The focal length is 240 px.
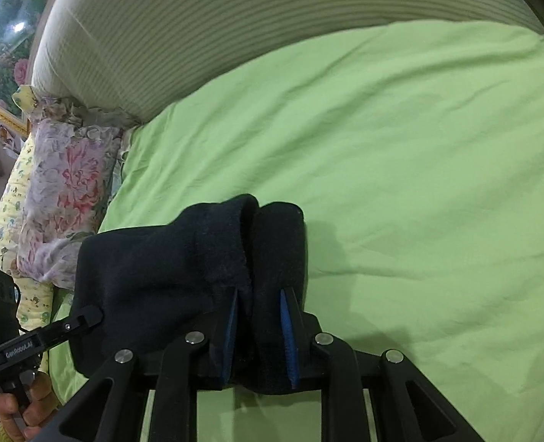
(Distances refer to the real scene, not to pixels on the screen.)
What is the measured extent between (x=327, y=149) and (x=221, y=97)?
0.156m

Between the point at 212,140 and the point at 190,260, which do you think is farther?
the point at 212,140

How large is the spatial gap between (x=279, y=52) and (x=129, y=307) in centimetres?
28.8

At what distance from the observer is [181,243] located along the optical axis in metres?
0.128

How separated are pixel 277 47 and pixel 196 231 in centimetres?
24.9

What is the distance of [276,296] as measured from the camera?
0.390 ft

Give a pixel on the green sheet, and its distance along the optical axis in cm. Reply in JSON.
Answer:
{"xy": [413, 172], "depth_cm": 13.8}

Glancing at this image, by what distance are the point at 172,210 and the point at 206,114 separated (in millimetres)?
125

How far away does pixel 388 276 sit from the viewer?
0.130m

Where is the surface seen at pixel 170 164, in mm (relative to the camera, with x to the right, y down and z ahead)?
(-131, -75, 281)

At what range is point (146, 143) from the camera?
0.334 m

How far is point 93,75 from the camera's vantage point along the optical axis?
260 millimetres

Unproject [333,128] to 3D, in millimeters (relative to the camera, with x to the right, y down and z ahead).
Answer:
(51, -75, 177)

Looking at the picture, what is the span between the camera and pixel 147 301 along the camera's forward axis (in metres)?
0.128

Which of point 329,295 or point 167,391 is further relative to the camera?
point 329,295

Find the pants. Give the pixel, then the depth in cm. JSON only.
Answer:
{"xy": [183, 263], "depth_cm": 12.5}

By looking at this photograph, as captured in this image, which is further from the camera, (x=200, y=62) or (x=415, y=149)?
(x=200, y=62)

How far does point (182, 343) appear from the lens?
0.070 meters

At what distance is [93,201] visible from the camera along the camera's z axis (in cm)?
36.4
